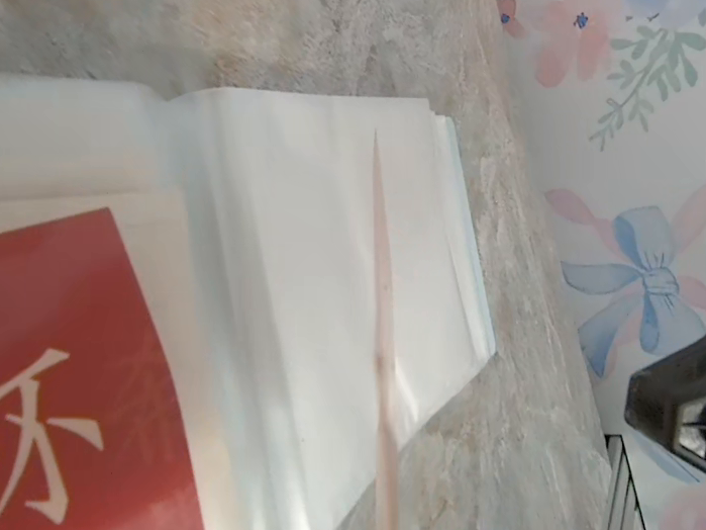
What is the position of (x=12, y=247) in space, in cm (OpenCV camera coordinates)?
(-7.2, -0.4, 15.0)

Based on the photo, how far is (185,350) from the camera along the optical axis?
7.28 inches

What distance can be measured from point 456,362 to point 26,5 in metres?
0.255

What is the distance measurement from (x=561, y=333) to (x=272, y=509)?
16.29 inches

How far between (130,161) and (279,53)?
0.398 ft

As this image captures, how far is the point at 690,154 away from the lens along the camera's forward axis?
1.878ft

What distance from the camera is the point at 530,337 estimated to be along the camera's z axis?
0.511 meters

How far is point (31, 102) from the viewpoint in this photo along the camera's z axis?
0.159 m

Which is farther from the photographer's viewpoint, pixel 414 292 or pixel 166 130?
pixel 414 292

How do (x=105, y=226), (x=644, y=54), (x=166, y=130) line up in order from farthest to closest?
1. (x=644, y=54)
2. (x=166, y=130)
3. (x=105, y=226)

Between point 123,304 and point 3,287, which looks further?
point 123,304

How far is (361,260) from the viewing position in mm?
287

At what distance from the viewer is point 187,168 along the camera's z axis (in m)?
0.200

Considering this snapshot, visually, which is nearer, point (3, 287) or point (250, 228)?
point (3, 287)

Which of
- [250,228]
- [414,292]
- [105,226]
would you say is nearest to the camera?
[105,226]

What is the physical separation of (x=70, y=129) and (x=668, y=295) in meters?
0.590

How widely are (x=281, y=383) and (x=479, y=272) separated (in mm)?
237

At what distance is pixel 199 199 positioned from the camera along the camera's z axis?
20.3cm

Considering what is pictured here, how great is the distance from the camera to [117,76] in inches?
8.32

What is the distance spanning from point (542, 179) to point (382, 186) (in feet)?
1.222

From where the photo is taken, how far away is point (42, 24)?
191 millimetres

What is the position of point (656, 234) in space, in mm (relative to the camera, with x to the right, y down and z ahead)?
(282, -28, 610)

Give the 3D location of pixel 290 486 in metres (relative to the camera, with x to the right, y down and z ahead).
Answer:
(-0.019, 0.063, 0.222)
